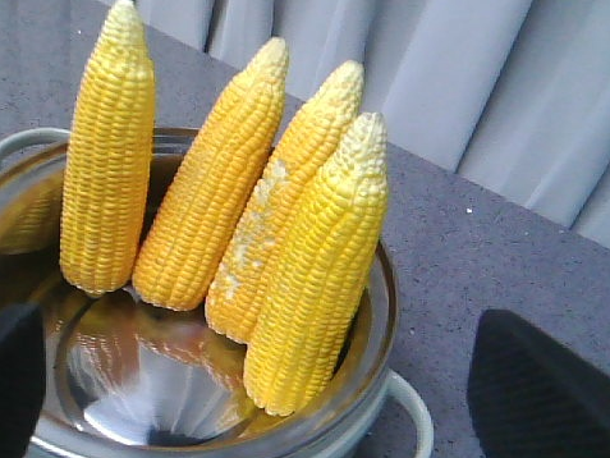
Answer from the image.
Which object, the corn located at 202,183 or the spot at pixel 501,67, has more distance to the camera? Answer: spot at pixel 501,67
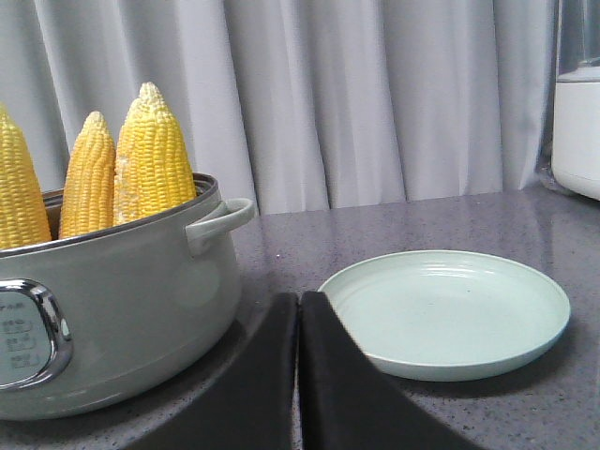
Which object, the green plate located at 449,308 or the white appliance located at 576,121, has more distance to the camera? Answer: white appliance
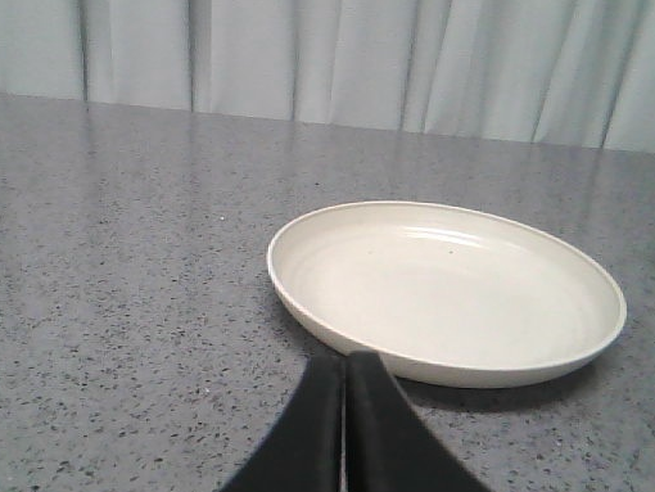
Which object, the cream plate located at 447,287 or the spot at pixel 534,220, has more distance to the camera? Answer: spot at pixel 534,220
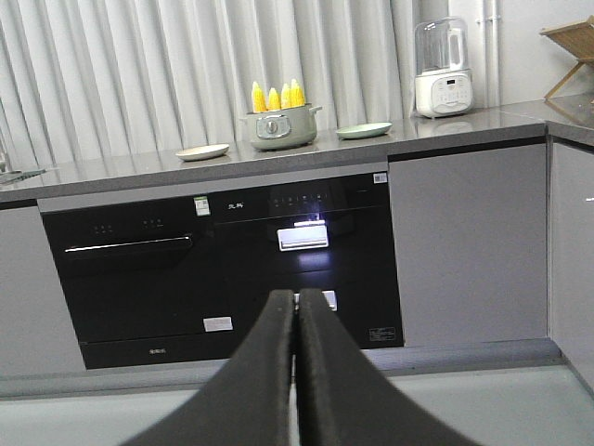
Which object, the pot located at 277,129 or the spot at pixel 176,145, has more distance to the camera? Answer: spot at pixel 176,145
